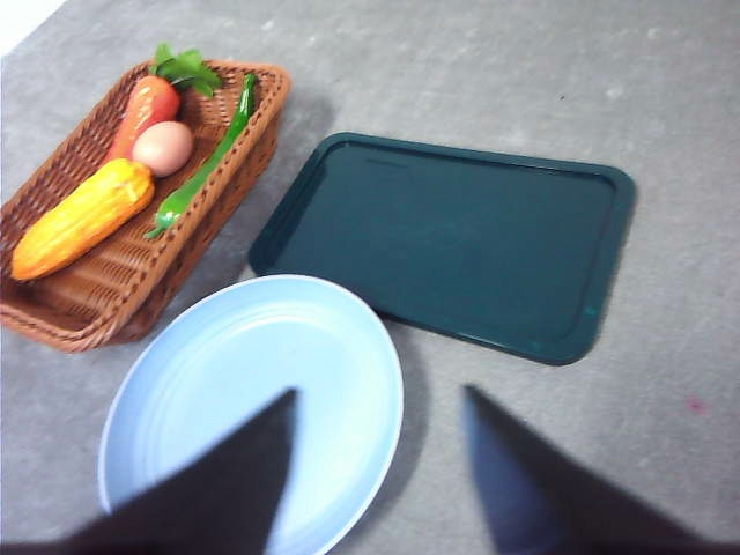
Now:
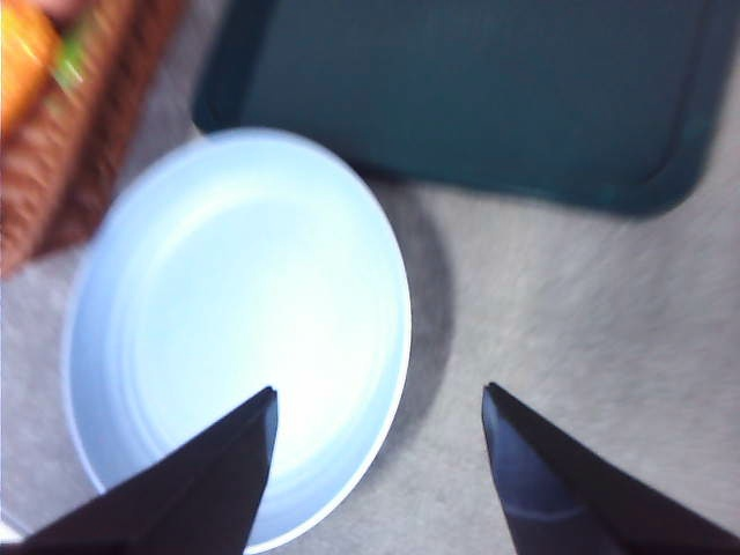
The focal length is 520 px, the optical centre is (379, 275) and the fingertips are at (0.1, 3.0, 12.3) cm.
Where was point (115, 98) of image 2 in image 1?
[197, 241]
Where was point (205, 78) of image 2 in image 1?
[264, 236]
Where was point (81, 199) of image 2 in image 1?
[149, 307]
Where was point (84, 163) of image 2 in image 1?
[162, 281]
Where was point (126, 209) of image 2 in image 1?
[188, 318]
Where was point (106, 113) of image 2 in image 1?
[188, 250]
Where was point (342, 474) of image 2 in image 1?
[338, 525]
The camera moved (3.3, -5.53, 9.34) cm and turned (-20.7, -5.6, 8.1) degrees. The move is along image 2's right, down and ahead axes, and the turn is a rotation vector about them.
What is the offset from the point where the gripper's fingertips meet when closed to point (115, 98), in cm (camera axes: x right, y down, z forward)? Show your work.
Same point in image 1: (197, 241)
Lens distortion: small
Without the rotation = (197, 241) rotated by (20.7, 5.6, -8.1) degrees = (223, 69)
Parallax in x = 223 − 115 = 108 px
Pixels from centre = 223 − 379 = -156 px
Depth = (focal length × move right − pixels from centre × move ahead) / parallax = (520 × 3.3 − (-156) × 9.34) / 108 = (1716 − (-1457.04)) / 108 = 3173.04 / 108 = 29.4 cm
Right of the camera ≈ -14.8 cm
Down from the camera ≈ -9.9 cm
From the fingertips = (right, down, depth) − fingertips = (-14.8, -9.9, 29.4) − (0.1, 3.0, 12.3) = (-14.9, -12.9, 17.1) cm
Would closing now pinch that exact spot? no
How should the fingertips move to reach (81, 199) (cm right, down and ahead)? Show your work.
Same point in image 1: (149, 307)
Lens distortion: small
Without the rotation = (149, 307) rotated by (20.7, 5.6, -8.1) degrees = (195, 147)
Parallax in x = 195 − 81 = 114 px
Pixels from centre = 195 − 379 = -184 px
Depth = (focal length × move right − pixels from centre × move ahead) / parallax = (520 × 3.3 − (-184) × 9.34) / 114 = (1716 − (-1718.56)) / 114 = 3434.56 / 114 = 30.1 cm
Right of the camera ≈ -17.0 cm
Down from the camera ≈ -4.4 cm
From the fingertips = (right, down, depth) − fingertips = (-17.0, -4.4, 30.1) − (0.1, 3.0, 12.3) = (-17.1, -7.4, 17.8) cm
Would closing now pinch that exact spot? no
